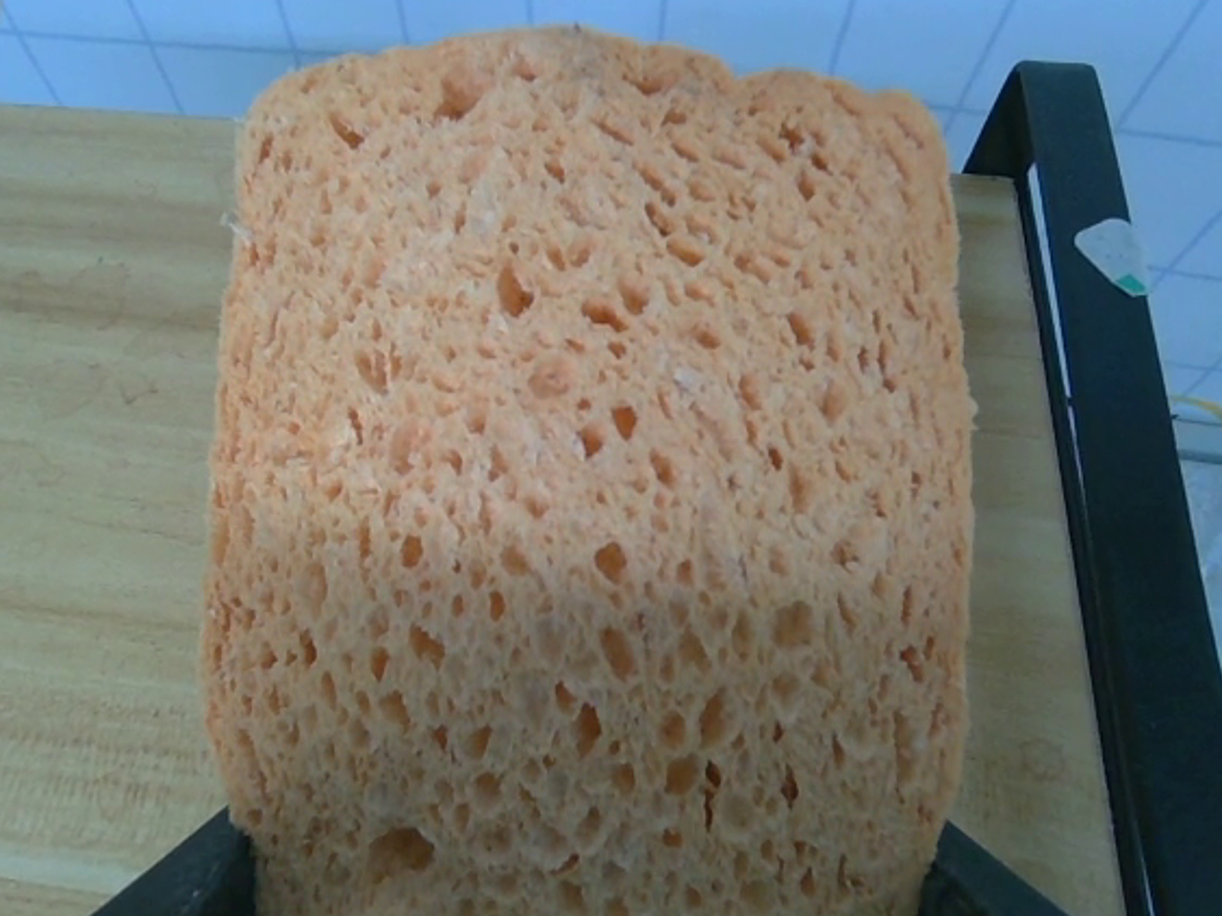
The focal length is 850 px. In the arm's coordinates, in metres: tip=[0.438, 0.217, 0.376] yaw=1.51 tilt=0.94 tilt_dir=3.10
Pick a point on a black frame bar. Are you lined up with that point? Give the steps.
Black frame bar: pixel (1170, 754)
Where the gripper would land if lowered straight down: (573, 800)
Gap right in the picture ≈ 0.067 m
Gap up in the picture ≈ 0.005 m
Picture right, in the arm's axes = (cos(yaw), sin(yaw)) = (cos(1.51), sin(1.51)) = (0.061, 0.998)
Picture up, in the arm's axes = (-sin(yaw), cos(yaw)) = (-0.998, 0.061)
Move = gap right × picture right + gap up × picture up = 0.067 × (0.061, 0.998) + 0.005 × (-0.998, 0.061) = (-0.001, 0.067) m
Goal = tip + move = (0.438, 0.217) + (-0.001, 0.067) = (0.437, 0.284) m
Length of the move = √((-0.001)² + 0.067²) = 0.067 m
Lined up (within 0.02 m)? 0.067 ≥ 0.02, so no
